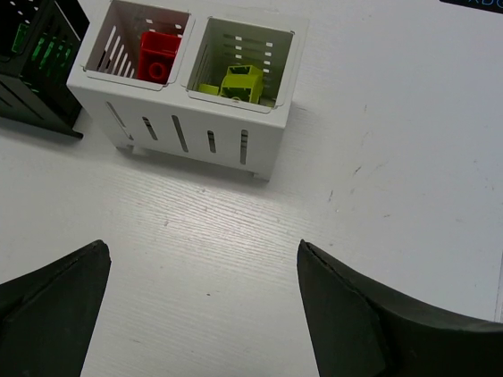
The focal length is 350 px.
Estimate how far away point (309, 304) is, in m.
0.131
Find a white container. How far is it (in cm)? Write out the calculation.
Position in the image: (170, 118)
Edges: (77, 54), (290, 100)
Size in the image = √((290 - 77)² + (100 - 54)²) = 218 px
Real size ≈ 18.6 cm
Depth = focal length × real size / size in the image = 350 × 18.6 / 218 = 29.9 cm
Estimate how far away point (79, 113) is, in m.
0.435
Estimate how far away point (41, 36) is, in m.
0.316
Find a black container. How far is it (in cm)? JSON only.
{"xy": [5, 46], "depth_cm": 38.5}
